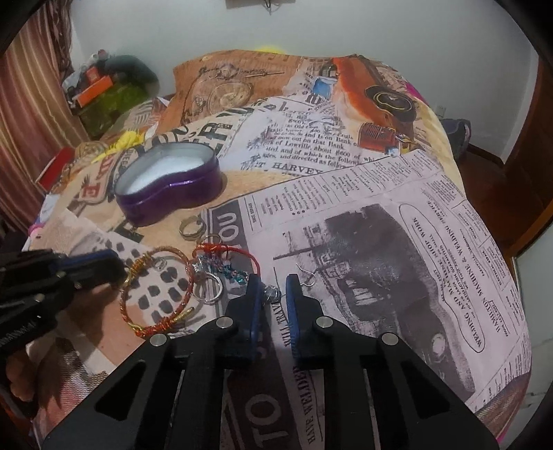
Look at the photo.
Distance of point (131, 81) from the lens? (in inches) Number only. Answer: 42.0
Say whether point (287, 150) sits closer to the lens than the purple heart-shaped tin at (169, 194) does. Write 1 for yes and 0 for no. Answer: 0
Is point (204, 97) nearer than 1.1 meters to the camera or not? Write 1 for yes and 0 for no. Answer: 1
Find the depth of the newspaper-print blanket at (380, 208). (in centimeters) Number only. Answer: 15.4
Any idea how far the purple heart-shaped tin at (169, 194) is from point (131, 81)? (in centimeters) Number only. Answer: 170.8
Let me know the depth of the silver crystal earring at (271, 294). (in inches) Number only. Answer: 4.7
